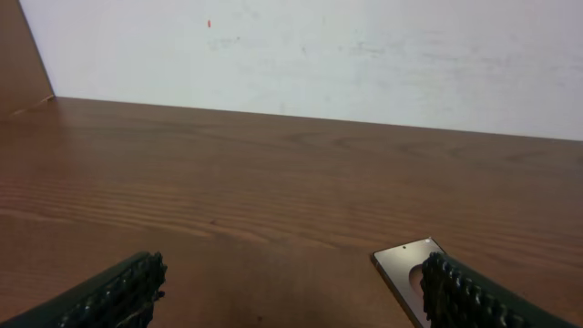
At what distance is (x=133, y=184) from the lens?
391 millimetres

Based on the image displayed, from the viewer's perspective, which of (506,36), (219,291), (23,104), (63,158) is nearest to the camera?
(219,291)

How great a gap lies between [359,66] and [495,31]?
0.239m

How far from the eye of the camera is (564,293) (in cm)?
28.7

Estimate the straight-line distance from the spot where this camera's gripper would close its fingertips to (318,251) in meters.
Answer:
0.229

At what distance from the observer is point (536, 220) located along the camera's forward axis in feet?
1.243

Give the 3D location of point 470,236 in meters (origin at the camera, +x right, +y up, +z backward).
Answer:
(0.209, -0.085, -0.347)

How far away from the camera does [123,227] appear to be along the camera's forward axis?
0.325 m

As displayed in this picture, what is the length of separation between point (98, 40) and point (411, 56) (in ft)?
1.955

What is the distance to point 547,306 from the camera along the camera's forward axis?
275mm

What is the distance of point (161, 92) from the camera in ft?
2.002

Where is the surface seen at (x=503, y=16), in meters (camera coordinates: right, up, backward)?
(0.360, 0.254, -0.503)

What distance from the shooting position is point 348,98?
593 millimetres

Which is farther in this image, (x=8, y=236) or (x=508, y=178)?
(x=508, y=178)

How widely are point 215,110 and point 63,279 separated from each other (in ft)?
1.360

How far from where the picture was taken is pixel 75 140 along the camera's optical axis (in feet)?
1.572

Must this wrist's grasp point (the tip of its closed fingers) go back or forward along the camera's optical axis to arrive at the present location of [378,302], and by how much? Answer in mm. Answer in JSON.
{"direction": "forward", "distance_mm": 173}

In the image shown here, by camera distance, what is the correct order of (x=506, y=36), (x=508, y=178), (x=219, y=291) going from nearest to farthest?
1. (x=219, y=291)
2. (x=508, y=178)
3. (x=506, y=36)

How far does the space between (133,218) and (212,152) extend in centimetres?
16.8

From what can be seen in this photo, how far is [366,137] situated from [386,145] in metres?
0.041

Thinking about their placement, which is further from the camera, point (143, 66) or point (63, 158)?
point (143, 66)

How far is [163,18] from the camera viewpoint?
53.8 cm

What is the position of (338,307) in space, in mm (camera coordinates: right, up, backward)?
(39, -127, -261)

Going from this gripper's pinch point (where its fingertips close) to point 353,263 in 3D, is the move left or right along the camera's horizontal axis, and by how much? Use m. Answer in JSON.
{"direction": "right", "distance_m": 0.063}

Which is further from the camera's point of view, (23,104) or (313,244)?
(23,104)

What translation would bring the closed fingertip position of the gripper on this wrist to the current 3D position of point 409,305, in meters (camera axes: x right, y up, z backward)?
(0.104, -0.092, -0.166)

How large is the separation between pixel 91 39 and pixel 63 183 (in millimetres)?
334
